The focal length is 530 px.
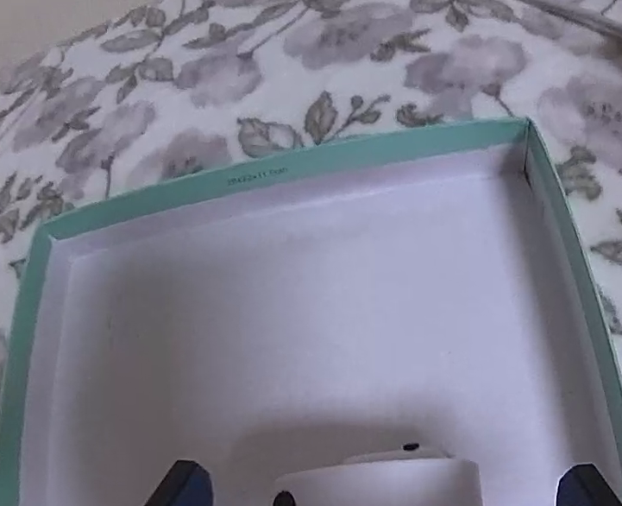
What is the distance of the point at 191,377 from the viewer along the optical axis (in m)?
0.205

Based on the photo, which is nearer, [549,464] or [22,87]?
[549,464]

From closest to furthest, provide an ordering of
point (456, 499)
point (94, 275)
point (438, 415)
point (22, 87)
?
point (456, 499), point (438, 415), point (94, 275), point (22, 87)

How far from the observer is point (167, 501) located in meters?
0.089

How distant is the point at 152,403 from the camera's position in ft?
0.670

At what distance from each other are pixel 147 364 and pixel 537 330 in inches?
6.18

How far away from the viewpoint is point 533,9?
282 millimetres

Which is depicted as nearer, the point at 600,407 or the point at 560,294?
the point at 600,407

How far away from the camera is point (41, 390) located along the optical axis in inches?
8.45

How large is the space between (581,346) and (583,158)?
0.098m

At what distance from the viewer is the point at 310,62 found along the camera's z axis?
29.4cm

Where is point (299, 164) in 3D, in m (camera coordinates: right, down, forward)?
(-0.005, -0.037, 0.218)

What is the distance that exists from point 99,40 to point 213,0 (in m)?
0.100

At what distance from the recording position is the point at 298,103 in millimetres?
277

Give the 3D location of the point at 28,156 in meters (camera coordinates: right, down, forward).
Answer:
(-0.195, -0.071, 0.326)

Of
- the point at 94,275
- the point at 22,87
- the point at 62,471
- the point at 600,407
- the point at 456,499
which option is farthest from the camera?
the point at 22,87

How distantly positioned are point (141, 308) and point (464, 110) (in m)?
0.178

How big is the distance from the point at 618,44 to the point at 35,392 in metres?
0.353

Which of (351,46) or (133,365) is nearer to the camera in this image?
(133,365)

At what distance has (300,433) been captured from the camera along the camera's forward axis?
0.599ft

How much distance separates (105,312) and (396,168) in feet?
0.479

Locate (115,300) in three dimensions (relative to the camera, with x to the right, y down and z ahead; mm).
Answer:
(-92, 20, 236)

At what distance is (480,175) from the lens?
219 mm
